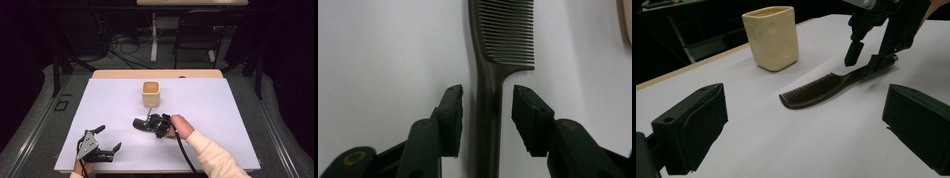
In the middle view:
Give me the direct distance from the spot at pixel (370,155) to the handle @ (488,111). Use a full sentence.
The handle @ (488,111) lies at a distance from the spot at pixel (370,155) of about 0.062 meters.
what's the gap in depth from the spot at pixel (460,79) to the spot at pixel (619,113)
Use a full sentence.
The difference in camera distance, the spot at pixel (619,113) minus the spot at pixel (460,79), is 0.025 meters.
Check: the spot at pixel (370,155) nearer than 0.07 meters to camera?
Yes
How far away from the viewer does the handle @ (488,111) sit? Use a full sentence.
From the viewpoint of this photo, the handle @ (488,111) is 0.097 meters away.
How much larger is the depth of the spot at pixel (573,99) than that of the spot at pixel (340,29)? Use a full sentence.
The spot at pixel (573,99) is farther from the camera than the spot at pixel (340,29) by 0.032 meters.
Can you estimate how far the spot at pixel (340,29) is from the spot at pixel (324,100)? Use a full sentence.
A straight line from the spot at pixel (324,100) to the spot at pixel (340,29) would be 0.049 meters long.
